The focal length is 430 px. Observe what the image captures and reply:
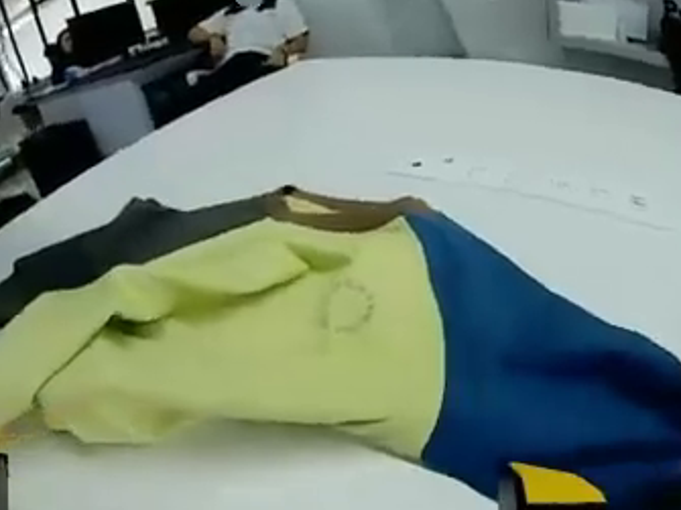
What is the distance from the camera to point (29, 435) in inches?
7.42

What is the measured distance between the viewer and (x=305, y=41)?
204.5 cm

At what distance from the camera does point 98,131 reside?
2024 millimetres

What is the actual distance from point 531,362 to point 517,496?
14.5 cm

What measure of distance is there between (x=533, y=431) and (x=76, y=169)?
2.578 metres

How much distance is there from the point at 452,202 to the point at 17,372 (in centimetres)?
34.4

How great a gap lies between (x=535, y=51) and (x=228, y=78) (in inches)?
67.12

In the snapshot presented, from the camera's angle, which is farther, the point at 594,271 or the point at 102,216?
the point at 102,216

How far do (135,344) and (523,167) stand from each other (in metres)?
0.384

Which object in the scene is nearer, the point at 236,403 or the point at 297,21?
the point at 236,403

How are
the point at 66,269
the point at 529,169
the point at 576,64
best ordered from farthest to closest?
1. the point at 576,64
2. the point at 529,169
3. the point at 66,269

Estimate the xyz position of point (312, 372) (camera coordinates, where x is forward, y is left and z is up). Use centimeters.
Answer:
(22.1, 1.4, -6.2)

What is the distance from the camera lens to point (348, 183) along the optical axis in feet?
1.335

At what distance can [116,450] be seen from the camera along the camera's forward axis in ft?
0.606

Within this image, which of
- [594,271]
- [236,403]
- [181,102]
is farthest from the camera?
[181,102]

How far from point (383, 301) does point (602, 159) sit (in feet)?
1.132

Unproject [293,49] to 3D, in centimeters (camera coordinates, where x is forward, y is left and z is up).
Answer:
(194.4, 18.9, 101.5)

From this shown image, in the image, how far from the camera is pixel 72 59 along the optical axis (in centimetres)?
214.7

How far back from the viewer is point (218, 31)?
1977mm

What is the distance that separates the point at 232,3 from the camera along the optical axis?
198.7 centimetres

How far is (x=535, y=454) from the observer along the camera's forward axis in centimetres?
16.5

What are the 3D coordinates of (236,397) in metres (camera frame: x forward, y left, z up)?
(0.203, 0.050, -0.072)

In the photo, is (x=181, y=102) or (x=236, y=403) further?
(x=181, y=102)
